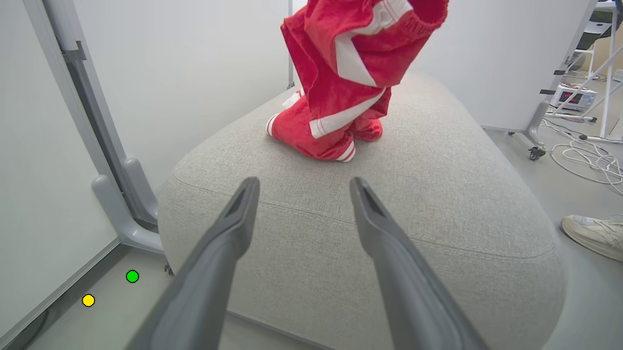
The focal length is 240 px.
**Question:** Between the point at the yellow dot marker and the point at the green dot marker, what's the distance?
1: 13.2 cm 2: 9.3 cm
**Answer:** 2

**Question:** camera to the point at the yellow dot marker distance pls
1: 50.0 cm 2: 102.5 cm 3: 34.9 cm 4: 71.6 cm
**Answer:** 1

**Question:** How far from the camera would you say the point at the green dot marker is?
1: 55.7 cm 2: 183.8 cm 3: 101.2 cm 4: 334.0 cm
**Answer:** 1

